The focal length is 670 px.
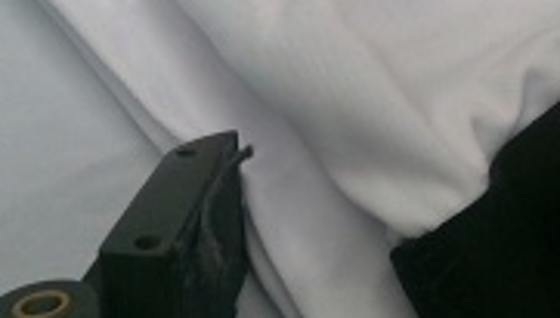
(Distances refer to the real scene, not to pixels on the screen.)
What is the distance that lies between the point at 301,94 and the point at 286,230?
19 mm

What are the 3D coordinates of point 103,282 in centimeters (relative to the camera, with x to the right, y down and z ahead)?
(-1.7, 1.2, 6.8)

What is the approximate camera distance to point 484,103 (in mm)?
93

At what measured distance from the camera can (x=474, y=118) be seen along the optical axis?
0.091 meters

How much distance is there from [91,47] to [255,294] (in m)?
0.050

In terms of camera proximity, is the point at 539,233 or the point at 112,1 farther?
the point at 112,1

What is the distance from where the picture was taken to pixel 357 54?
0.309 ft

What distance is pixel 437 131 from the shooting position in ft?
0.297

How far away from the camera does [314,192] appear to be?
0.095m

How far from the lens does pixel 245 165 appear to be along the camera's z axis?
0.097 metres

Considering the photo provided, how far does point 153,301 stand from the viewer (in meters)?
0.067

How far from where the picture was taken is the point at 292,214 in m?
0.094

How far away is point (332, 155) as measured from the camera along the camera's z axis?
0.304 ft

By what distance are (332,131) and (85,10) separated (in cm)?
5.0

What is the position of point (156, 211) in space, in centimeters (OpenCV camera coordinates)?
(-1.3, 0.6, 7.6)

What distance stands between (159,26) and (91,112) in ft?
0.065

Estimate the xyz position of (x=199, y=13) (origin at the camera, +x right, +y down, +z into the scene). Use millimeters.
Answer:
(-12, -21, 101)

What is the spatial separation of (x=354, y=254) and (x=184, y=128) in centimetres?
3.1
